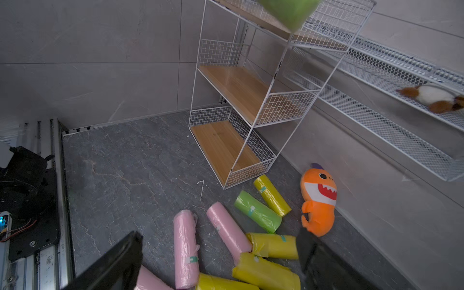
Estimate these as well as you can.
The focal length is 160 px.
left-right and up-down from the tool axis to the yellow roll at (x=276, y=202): right 15.6 centimetres, down 27.6 centimetres
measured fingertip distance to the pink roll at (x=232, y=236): 33.8 centimetres
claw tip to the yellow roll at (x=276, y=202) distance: 44.0 centimetres
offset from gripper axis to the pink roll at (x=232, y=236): right 2.0 centimetres, down 27.2 centimetres
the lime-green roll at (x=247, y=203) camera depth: 45.9 centimetres
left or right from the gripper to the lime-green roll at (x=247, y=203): right
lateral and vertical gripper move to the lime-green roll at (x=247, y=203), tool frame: right 6.4 centimetres, down 25.5 centimetres
